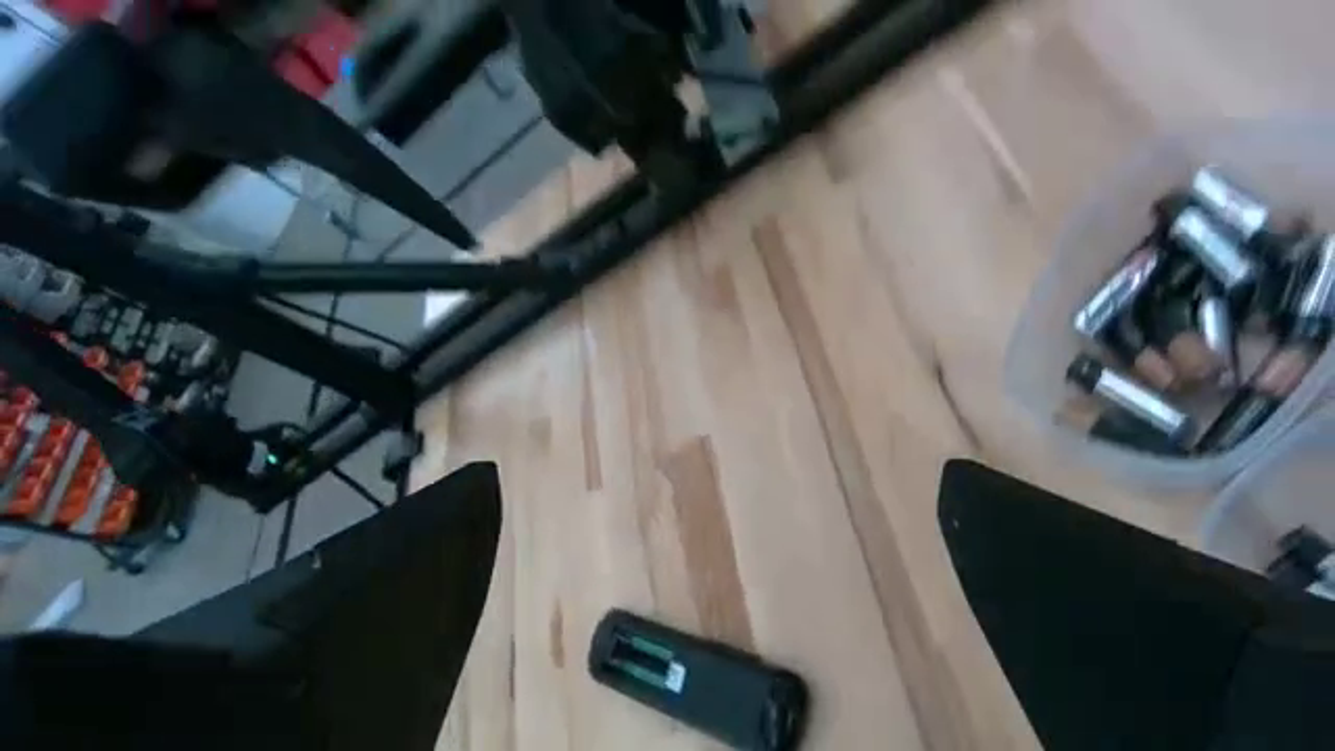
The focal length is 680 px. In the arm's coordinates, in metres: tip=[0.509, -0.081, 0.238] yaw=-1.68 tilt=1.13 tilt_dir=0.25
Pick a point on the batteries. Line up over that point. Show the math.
Batteries: at (1190, 313)
Where the gripper would land: (1052, 723)
Offset right in the image ≈ 0.104 m
Offset up in the image ≈ 0.140 m
Image right, in the arm's axes = (cos(yaw), sin(yaw)) = (cos(-1.68), sin(-1.68)) = (-0.109, -0.994)
Image up, in the arm's axes = (-sin(yaw), cos(yaw)) = (0.994, -0.109)
Move = offset right * image right + offset up * image up = 0.104 * (-0.109, -0.994) + 0.140 * (0.994, -0.109) = (0.128, -0.119) m
Target = tip + move = (0.509, -0.081) + (0.128, -0.119) = (0.637, -0.200) m
Length of the move = sqrt(0.128^2 + (-0.119)^2) = 0.175 m
Lined up to begin with (within 0.02 m)? 0.175 >= 0.02, so no
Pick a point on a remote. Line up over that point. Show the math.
Remote: at (699, 679)
Where the gripper would land: (1052, 723)
Offset right in the image ≈ -0.151 m
Offset up in the image ≈ 0.034 m
Image right, in the arm's axes = (cos(yaw), sin(yaw)) = (cos(-1.68), sin(-1.68)) = (-0.109, -0.994)
Image up, in the arm's axes = (-sin(yaw), cos(yaw)) = (0.994, -0.109)
Move = offset right * image right + offset up * image up = -0.151 * (-0.109, -0.994) + 0.034 * (0.994, -0.109) = (0.050, 0.146) m
Target = tip + move = (0.509, -0.081) + (0.050, 0.146) = (0.559, 0.065) m
Length of the move = sqrt(0.050^2 + 0.146^2) = 0.154 m
Lined up to begin with (within 0.02 m)? 0.154 >= 0.02, so no
